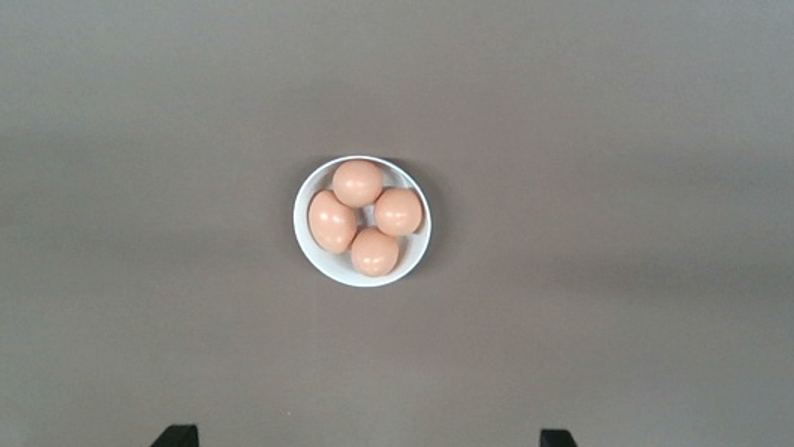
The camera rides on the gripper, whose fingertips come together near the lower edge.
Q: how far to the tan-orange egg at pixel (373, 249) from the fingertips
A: It's 0.339m.
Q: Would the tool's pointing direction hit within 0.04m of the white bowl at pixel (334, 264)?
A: no
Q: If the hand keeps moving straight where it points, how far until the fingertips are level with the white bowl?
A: Around 0.364m forward.
